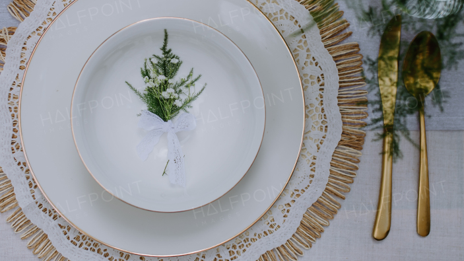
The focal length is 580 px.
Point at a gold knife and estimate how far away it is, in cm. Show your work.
Position in the image: (387, 113)
Edge pixels: (381, 238), (395, 16)
Span in the image = √((395 - 381)² + (238 - 16)²) = 222 px
Real span ≈ 21.9 cm
Distance = focal length · real span / span in the image = 580 · 21.9 / 222 = 57.2 cm
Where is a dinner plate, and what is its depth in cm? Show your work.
Position in the image: (56, 113)
Edge pixels: (21, 96), (302, 131)
Span in the image = √((302 - 21)² + (131 - 96)²) = 283 px
Real span ≈ 26.4 cm
Distance = focal length · real span / span in the image = 580 · 26.4 / 283 = 54.1 cm
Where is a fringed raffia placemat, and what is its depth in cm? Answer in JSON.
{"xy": [270, 258], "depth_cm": 57.0}
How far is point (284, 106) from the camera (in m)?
0.543
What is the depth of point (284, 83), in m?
0.542
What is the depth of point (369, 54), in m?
0.578
